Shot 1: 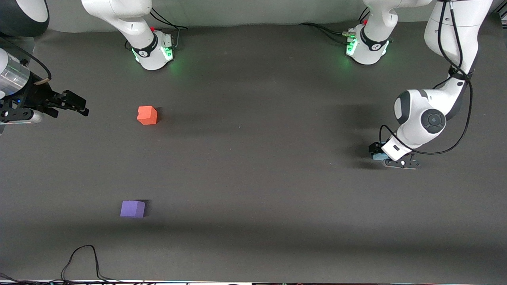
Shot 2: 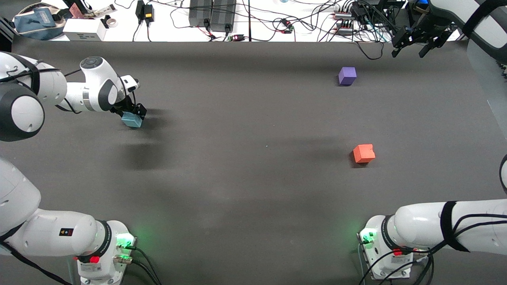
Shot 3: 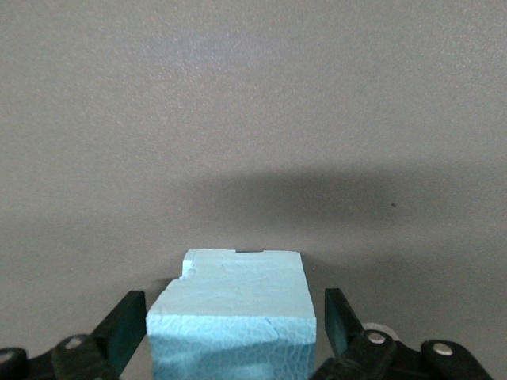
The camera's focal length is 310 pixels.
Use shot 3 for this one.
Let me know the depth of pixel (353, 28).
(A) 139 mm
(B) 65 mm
A
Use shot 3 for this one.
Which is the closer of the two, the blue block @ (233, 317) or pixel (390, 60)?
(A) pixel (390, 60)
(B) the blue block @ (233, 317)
B
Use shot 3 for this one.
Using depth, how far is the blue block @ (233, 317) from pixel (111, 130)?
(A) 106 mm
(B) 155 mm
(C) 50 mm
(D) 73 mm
A
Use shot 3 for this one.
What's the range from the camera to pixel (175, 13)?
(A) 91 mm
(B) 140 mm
B
